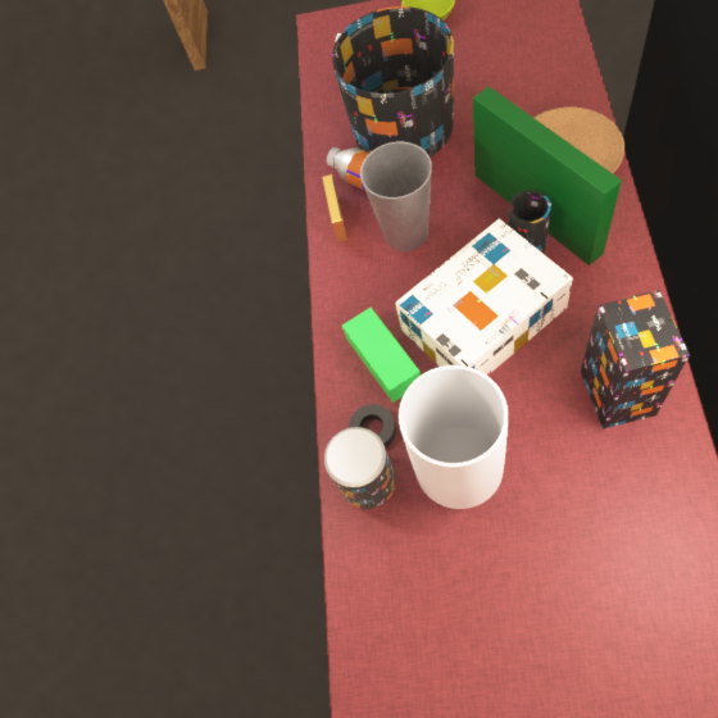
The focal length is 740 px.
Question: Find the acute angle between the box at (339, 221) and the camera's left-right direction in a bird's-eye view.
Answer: 79°

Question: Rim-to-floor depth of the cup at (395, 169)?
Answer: 14.1 centimetres

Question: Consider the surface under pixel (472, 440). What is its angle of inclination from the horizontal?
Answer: 0°

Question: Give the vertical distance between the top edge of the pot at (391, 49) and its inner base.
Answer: 15.1 centimetres

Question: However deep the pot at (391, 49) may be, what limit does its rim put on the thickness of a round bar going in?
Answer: 17.3 centimetres

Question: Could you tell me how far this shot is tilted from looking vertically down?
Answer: 27°

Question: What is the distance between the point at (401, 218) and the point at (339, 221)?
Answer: 11.6 centimetres

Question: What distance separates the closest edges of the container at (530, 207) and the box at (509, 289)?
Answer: 0.9 centimetres

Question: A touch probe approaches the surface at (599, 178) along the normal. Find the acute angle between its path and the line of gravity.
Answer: 1°

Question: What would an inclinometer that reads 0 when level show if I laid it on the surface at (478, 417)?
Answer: 89°

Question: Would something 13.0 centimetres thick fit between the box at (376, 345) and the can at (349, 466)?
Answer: No

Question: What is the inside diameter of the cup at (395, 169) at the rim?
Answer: 9.3 centimetres

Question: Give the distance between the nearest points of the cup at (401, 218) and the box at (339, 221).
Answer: 5.3 centimetres

